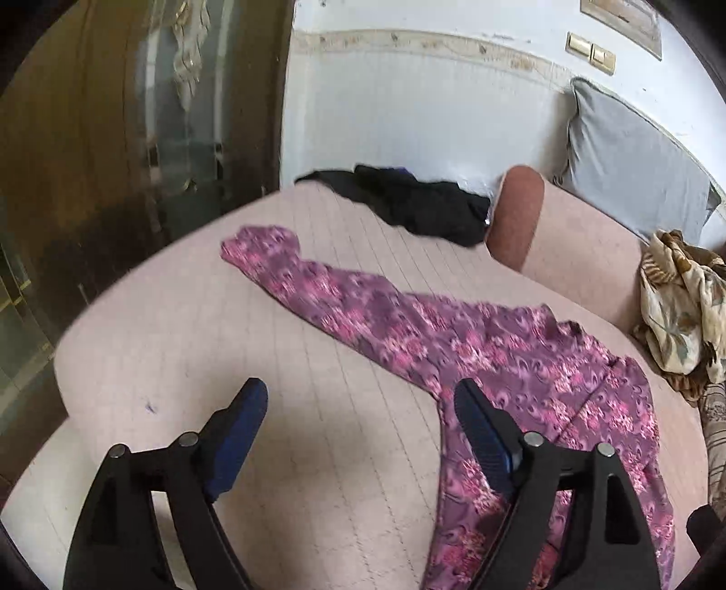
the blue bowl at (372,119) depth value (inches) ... Not found
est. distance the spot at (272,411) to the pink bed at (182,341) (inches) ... 6.1
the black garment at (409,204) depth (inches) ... 21.9
